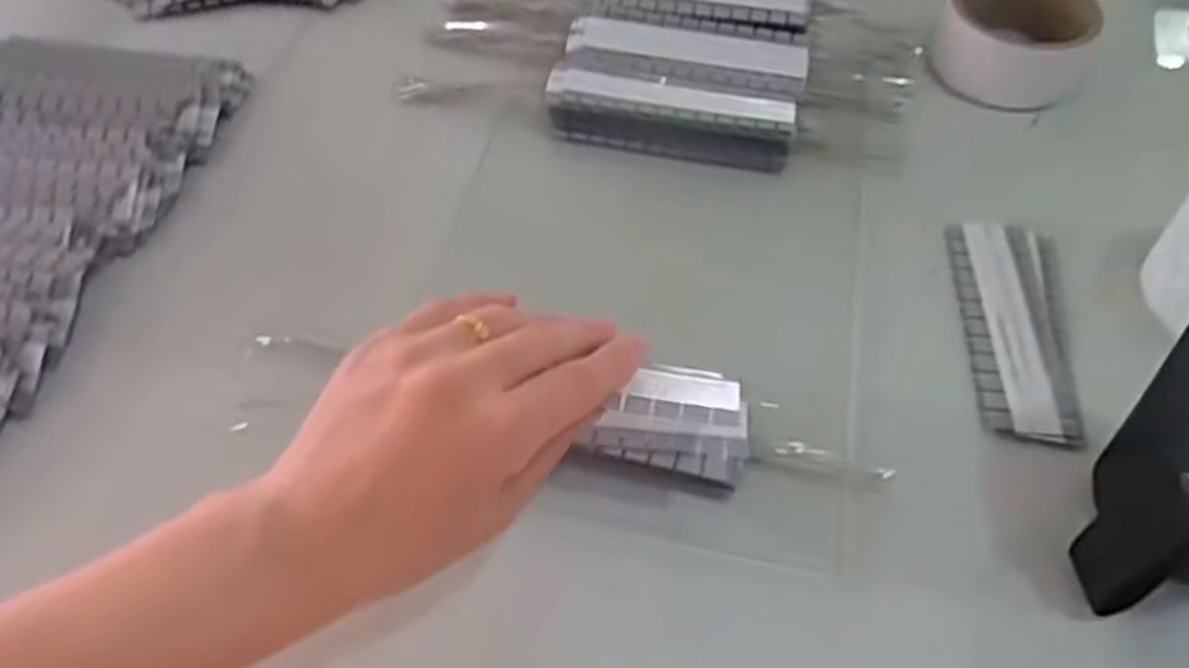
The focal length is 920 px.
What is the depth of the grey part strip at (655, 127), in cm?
50.1
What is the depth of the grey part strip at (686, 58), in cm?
52.0
